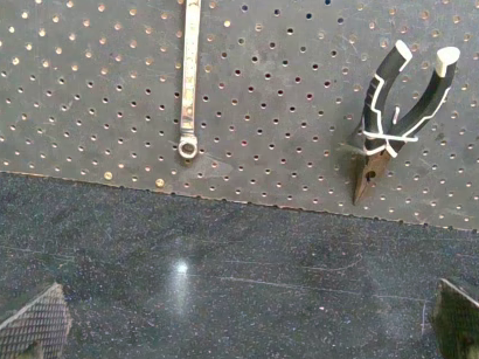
The silver wrench: left or right of the hand?
a) right
b) left
=> b
How far does the pliers sit to either side of the jaws?
a) 4.2 inches left
b) 4.2 inches right
=> b
